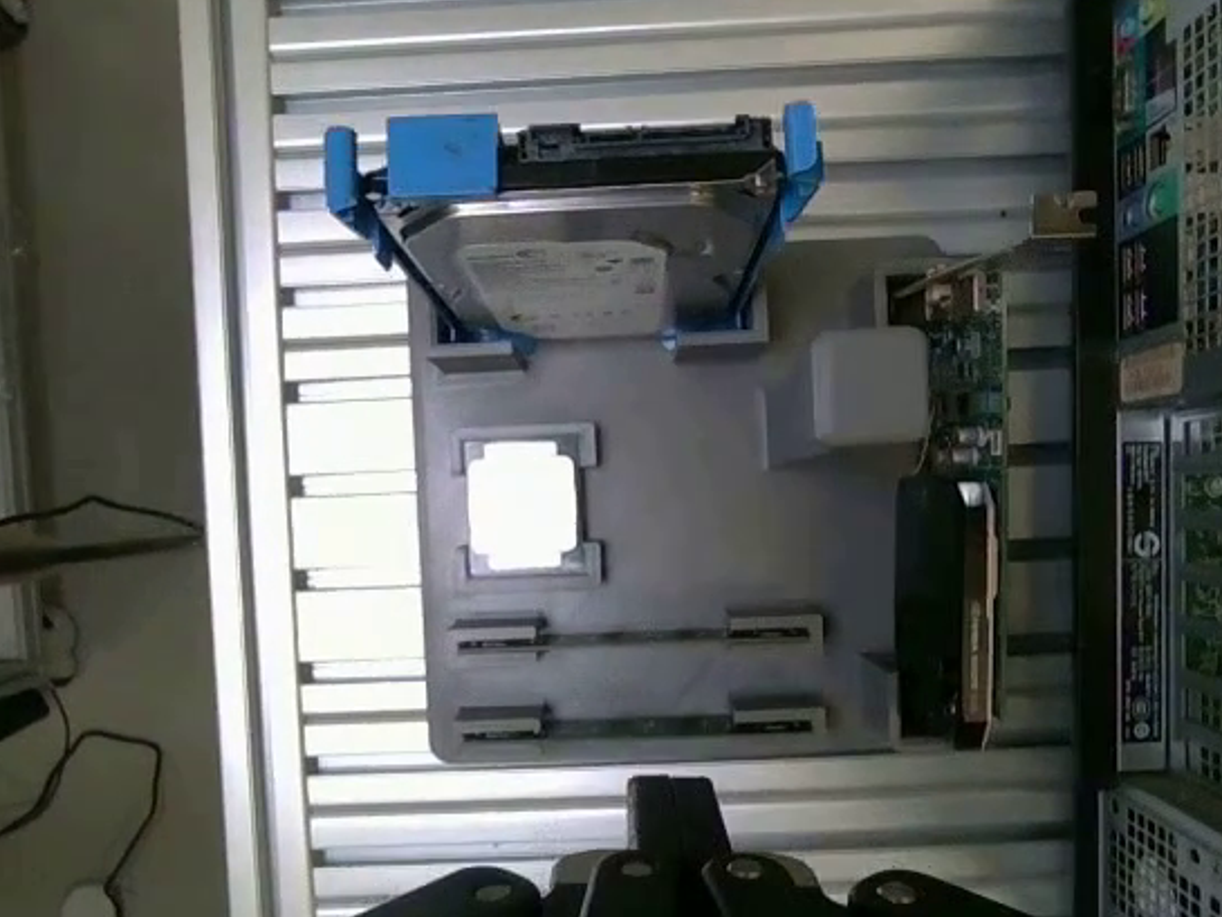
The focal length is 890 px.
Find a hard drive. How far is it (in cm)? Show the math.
Position in the image: (563, 229)
Endpoints: (356, 233), (793, 218)
Apparent span = √((793 − 356)² + (233 − 218)²) = 437 px
Physical span ≈ 11.3 cm
Distance = focal length × physical span ÷ apparent span = 890 × 11.3 ÷ 437 = 23.0 cm
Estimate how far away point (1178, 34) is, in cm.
30.0
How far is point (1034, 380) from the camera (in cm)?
36.0
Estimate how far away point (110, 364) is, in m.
1.226
